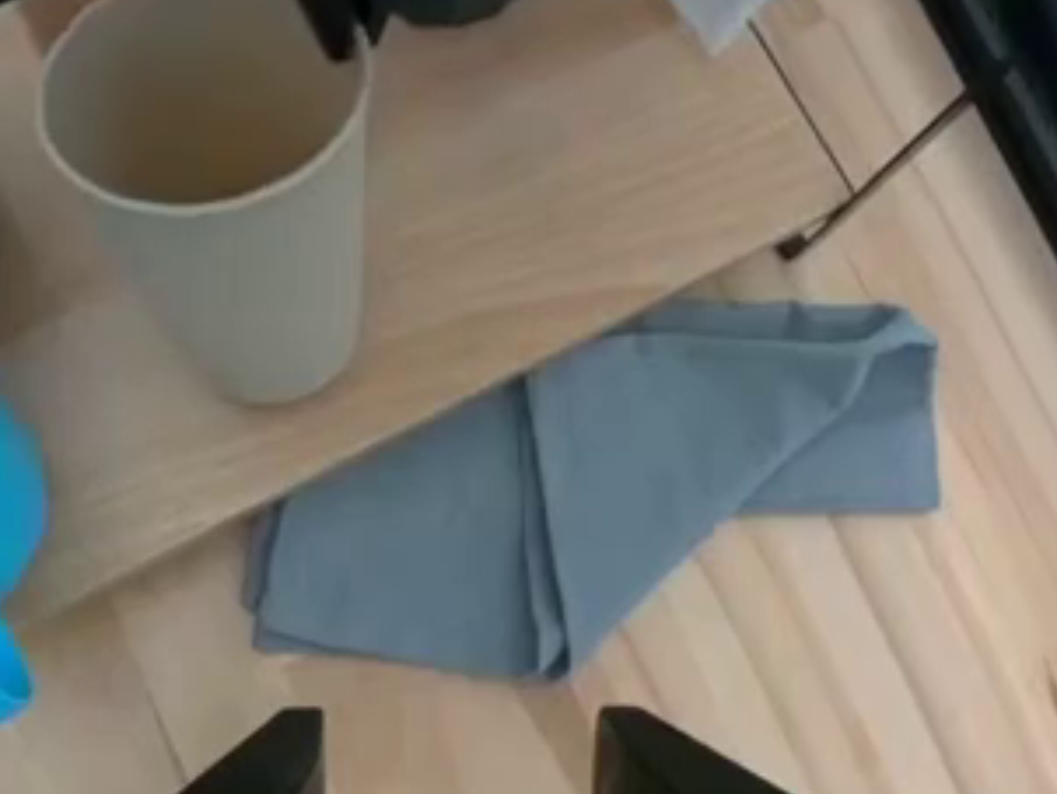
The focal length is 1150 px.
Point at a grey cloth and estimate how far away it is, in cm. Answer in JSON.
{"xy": [460, 561], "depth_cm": 41.1}
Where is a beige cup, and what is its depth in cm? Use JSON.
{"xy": [204, 113], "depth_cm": 31.1}
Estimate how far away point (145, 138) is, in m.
0.303
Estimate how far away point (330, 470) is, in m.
0.382
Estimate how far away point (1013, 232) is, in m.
0.440
